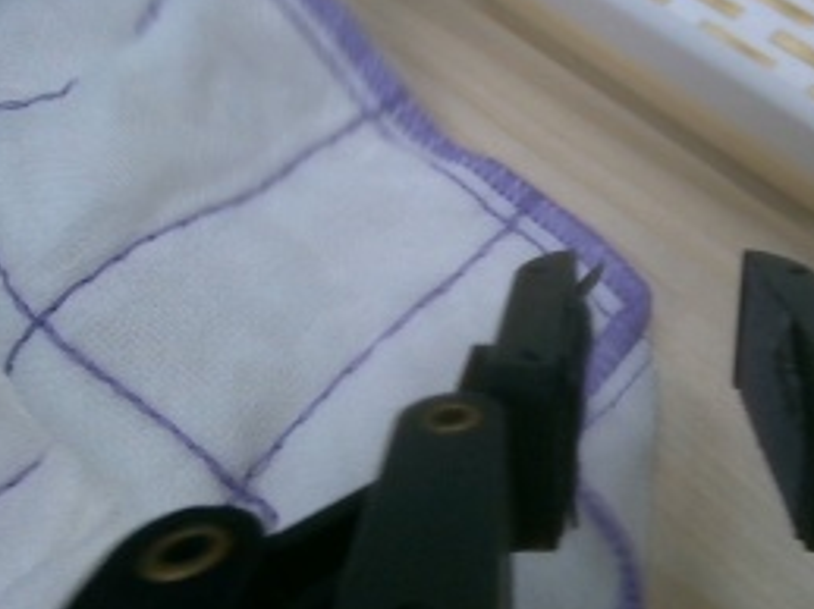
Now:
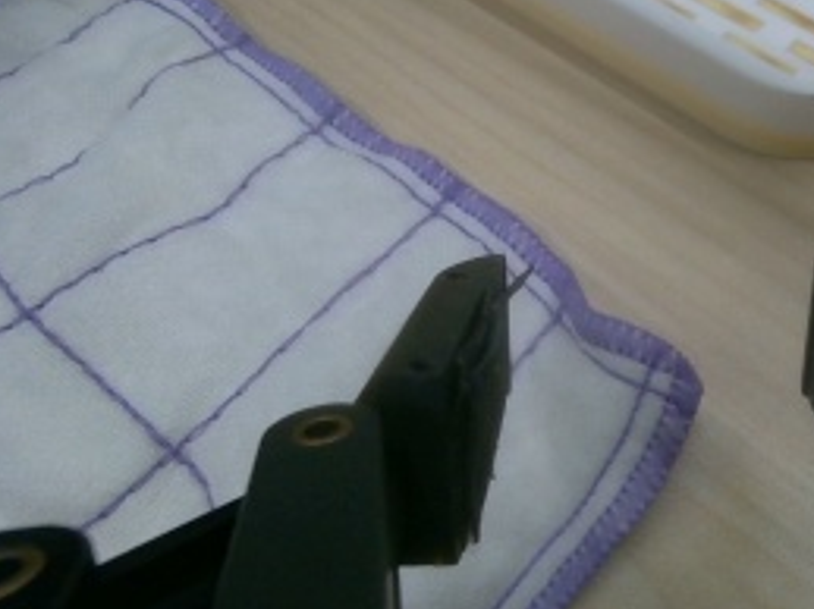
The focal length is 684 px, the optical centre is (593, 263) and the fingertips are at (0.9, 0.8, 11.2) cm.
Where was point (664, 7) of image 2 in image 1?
[739, 53]
